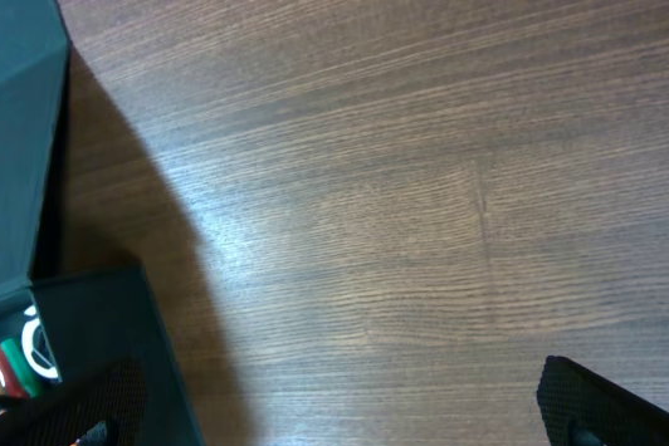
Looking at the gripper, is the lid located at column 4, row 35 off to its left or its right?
left
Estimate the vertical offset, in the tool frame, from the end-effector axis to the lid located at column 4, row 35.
up 2.9 in
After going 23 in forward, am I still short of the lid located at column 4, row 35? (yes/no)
no
